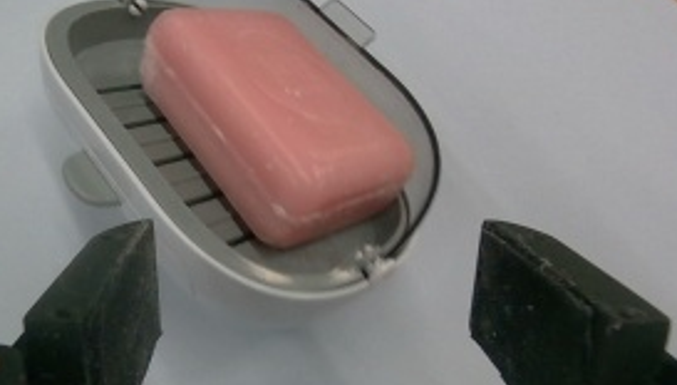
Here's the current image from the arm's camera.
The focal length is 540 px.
Q1. Please report the distance between the lens and the surface at (x=621, y=105). Measure in m.
A1. Somewhere near 0.239 metres.

Q2. Find the distance between the surface at (x=35, y=291) and the camera. Measure in m.
A2. About 0.173 metres from the camera.

Q3. How far away does the surface at (x=432, y=269) sit from the point where this was shot, in m?
A3. The surface at (x=432, y=269) sits about 0.192 metres away.

Q4. how far away is the surface at (x=529, y=73) from the camera in this shot
Measure in m.
A4. Estimated at 0.245 metres.

Q5. In this photo, does the surface at (x=450, y=53) lie less than 0.13 metres from the point the shot was taken from?
A5. No.

Q6. Less than 0.3 metres between the lens and the surface at (x=249, y=326)?
A6. Yes.

Q7. What is the distance between the camera and the surface at (x=618, y=175), in m?
A7. 0.220 metres or so.

